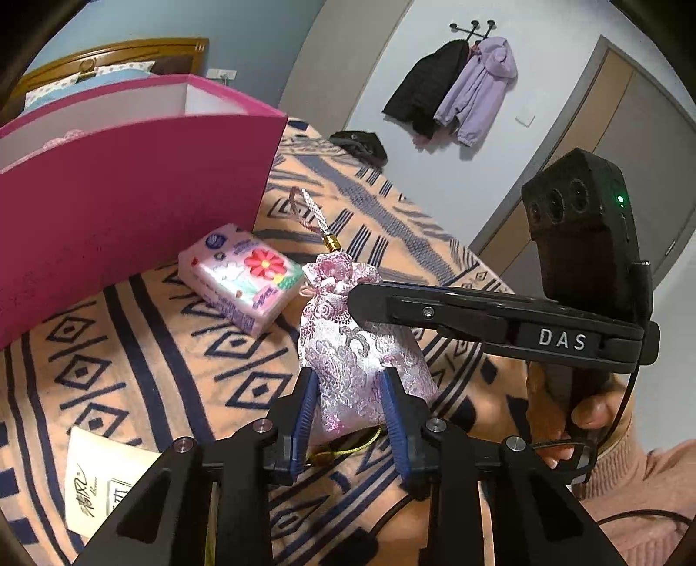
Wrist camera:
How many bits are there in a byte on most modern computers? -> Eight bits
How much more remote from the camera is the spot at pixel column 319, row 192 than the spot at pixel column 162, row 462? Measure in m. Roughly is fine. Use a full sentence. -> The offset in depth of the spot at pixel column 319, row 192 relative to the spot at pixel column 162, row 462 is 0.26 meters.
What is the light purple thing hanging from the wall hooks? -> A jacket
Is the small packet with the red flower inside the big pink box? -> No, it's outside the box
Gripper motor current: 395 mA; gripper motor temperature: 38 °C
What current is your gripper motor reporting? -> My gripper motor is reporting a current of 395 mA.
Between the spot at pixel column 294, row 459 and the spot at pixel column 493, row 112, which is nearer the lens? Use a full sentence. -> Of the spot at pixel column 493, row 112 and the spot at pixel column 294, row 459, the lower depth value goes to the spot at pixel column 294, row 459.
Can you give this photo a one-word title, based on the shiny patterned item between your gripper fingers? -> Pouch
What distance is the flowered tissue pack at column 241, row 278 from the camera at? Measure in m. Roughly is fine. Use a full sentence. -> The flowered tissue pack at column 241, row 278 appears at a camera distance of 0.15 meters.
